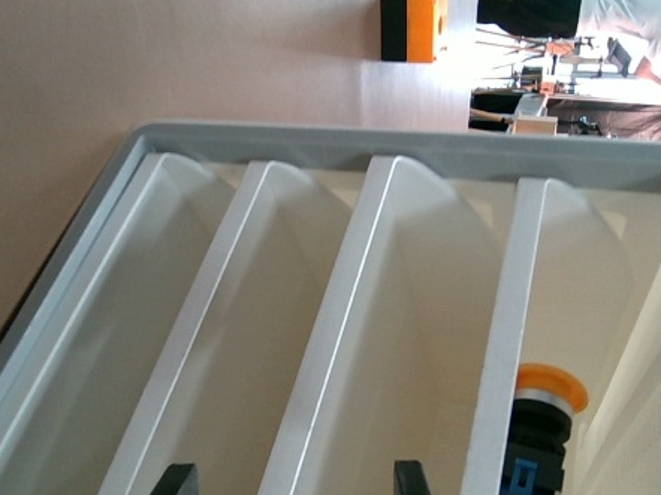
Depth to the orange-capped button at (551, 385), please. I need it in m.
0.244 m or so.
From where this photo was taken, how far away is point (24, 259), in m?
It's 0.269 m away.
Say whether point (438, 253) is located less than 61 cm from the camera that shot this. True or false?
True.
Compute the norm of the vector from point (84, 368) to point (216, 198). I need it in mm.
Around 111 mm, point to point.
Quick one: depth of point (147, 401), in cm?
That's 22.9 cm.
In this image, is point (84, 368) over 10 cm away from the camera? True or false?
True.
